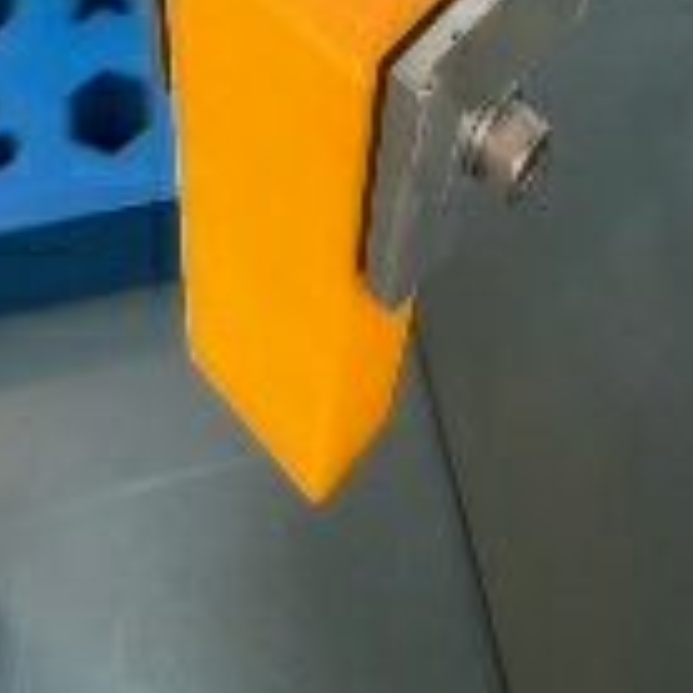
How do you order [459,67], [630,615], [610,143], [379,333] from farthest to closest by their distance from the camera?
[610,143], [630,615], [379,333], [459,67]

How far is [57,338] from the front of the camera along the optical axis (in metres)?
0.376

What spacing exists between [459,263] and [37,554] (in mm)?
216

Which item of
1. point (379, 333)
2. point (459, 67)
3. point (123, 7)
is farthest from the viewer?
point (123, 7)

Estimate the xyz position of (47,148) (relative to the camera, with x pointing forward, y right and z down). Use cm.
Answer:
(35.8, -14.3, -7.1)

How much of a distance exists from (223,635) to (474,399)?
134 mm

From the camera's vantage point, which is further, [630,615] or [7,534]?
[7,534]

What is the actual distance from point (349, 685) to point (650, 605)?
4.61 inches

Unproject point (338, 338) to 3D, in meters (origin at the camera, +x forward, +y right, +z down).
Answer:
(0.148, -0.002, -0.001)

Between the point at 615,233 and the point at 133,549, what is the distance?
8.88 inches

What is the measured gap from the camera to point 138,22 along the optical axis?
0.394m

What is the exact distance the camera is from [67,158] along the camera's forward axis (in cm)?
35.6

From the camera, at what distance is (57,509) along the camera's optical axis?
34.3 centimetres

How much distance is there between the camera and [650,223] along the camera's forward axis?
31.7 centimetres

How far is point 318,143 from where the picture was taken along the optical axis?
12.3 cm

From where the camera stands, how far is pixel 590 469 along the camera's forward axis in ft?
1.041

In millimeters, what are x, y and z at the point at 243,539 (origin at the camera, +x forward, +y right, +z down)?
(347, -46, 64)

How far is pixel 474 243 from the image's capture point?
0.372 meters

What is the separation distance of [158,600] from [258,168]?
232mm

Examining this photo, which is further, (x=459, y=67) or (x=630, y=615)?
(x=630, y=615)

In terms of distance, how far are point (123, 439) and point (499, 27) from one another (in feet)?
0.950

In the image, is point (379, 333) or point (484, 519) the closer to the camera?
point (379, 333)

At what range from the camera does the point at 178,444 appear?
361 millimetres
